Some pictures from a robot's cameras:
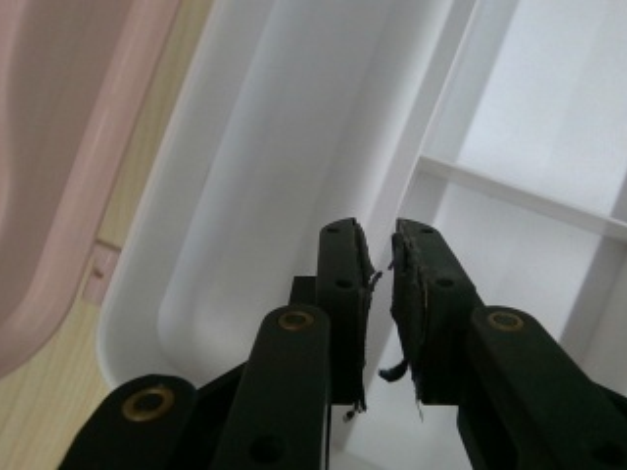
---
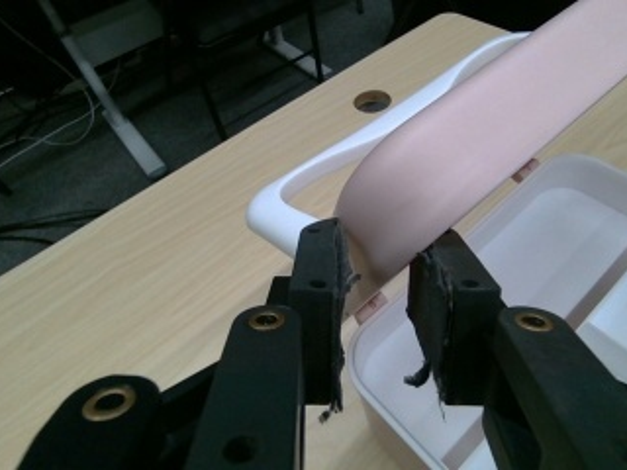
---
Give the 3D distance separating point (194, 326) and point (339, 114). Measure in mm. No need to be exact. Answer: 320 mm
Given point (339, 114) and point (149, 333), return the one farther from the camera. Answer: Farther: point (339, 114)
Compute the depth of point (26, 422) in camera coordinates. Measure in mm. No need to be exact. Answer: The depth is 366 mm.
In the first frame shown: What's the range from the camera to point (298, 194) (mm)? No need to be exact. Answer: That's 162 mm.
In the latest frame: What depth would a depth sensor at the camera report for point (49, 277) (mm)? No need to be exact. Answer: 460 mm.
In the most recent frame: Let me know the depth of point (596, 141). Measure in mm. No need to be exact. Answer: Estimated at 452 mm.
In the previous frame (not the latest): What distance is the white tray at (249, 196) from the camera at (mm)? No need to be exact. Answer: Depth: 166 mm.
